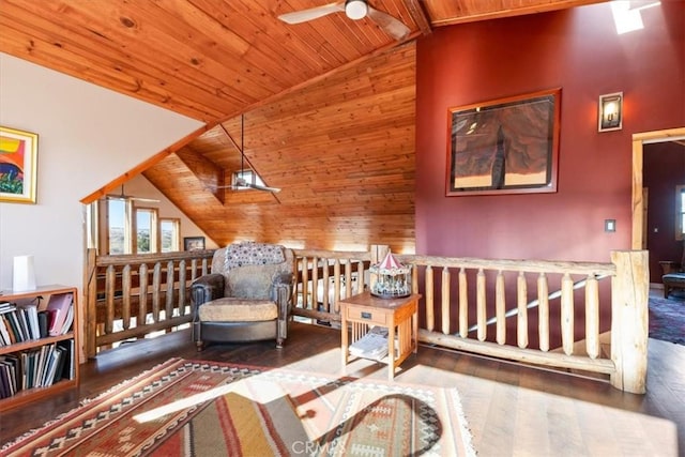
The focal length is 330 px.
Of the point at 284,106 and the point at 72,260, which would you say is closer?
the point at 72,260

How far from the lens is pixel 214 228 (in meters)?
9.48

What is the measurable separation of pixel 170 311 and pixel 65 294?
1.16 metres

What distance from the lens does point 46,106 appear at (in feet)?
8.36

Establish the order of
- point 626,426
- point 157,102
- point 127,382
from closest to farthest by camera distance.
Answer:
1. point 626,426
2. point 127,382
3. point 157,102

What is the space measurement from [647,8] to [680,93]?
845mm

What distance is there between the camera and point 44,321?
2.28 m

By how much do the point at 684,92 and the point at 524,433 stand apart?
3.24 m

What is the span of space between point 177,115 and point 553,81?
3.85 metres

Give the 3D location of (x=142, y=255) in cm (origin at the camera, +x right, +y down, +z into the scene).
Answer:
(-193, 26, 322)

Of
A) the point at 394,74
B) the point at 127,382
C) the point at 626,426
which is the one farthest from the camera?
the point at 394,74

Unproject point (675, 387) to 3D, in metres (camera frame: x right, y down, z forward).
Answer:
(2.34, 1.12, 2.34)

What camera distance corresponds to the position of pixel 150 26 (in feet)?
8.48

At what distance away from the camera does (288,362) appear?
2.77m

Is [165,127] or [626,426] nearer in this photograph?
[626,426]

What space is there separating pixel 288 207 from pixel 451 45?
4.63m

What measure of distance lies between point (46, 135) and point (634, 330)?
4486 millimetres

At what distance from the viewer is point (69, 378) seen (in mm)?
2373

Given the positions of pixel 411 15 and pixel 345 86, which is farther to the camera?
pixel 345 86

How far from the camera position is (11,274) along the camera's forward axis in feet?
7.80

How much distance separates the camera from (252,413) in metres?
1.99

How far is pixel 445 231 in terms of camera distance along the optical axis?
3908mm

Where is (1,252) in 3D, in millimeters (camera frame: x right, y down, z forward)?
(-2376, 164, 2322)
